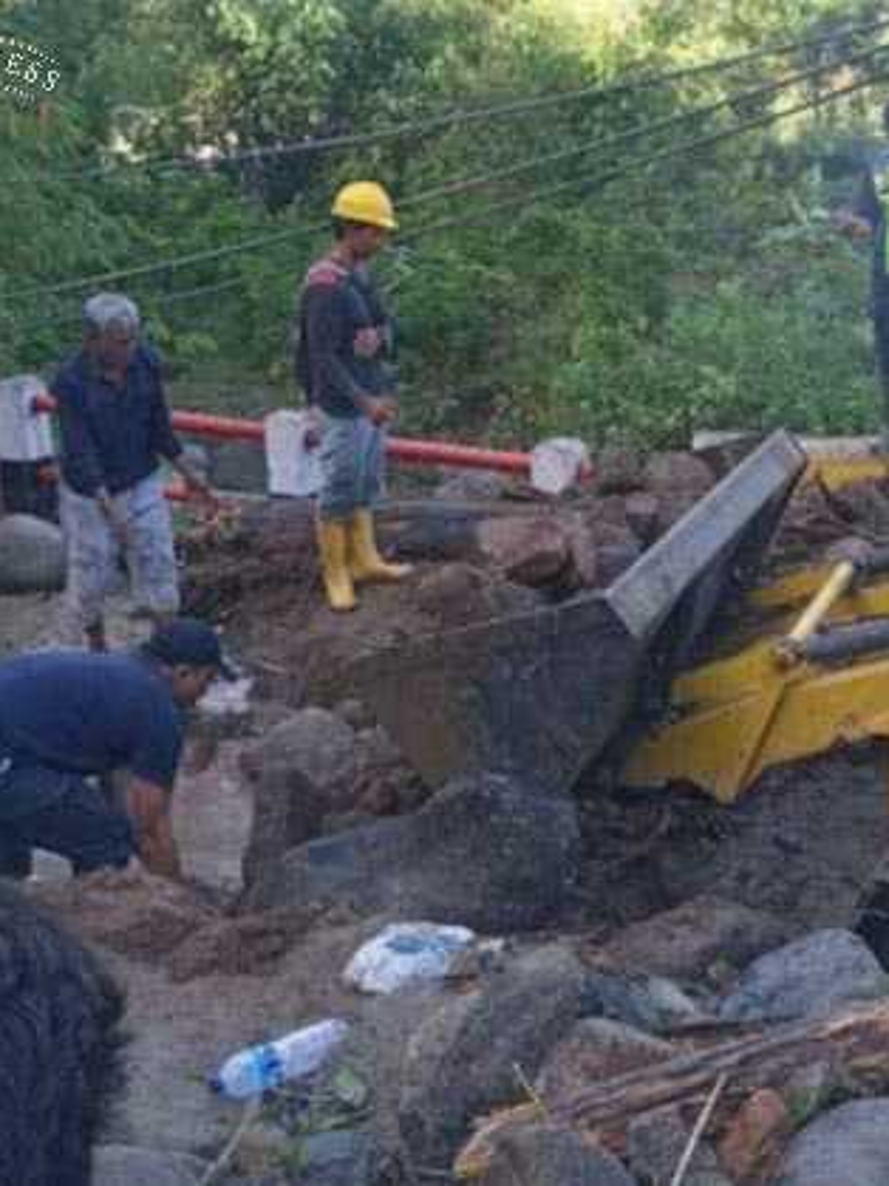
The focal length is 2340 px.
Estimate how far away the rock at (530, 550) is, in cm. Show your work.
Edge pixels: (475, 550), (572, 551)
Physical size ≈ 35.1 cm
Size in the image = √((572 - 475)² + (551 - 550)²) = 97 px
Distance from the camera = focal length × physical size / size in the image = 2340 × 35.1 / 97 = 846.7 cm
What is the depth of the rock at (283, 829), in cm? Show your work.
Edge pixels: (274, 766), (263, 886)
Physical size ≈ 35.5 cm
Size in the image = √((274 - 263)² + (886 - 766)²) = 121 px
Distance from the camera = focal length × physical size / size in the image = 2340 × 35.5 / 121 = 686.5 cm
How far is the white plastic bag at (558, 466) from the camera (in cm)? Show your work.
Edge pixels: (527, 463), (590, 463)
Physical size ≈ 28.6 cm
Size in the image = 590 - 527 = 63 px
Distance from the camera = focal length × physical size / size in the image = 2340 × 28.6 / 63 = 1062.3 cm
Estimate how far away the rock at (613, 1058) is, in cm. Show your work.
Edge pixels: (540, 1094), (673, 1042)
Physical size ≈ 29.3 cm
Size in the image = √((673 - 540)² + (1094 - 1042)²) = 143 px
Distance from the camera = focal length × physical size / size in the image = 2340 × 29.3 / 143 = 479.5 cm
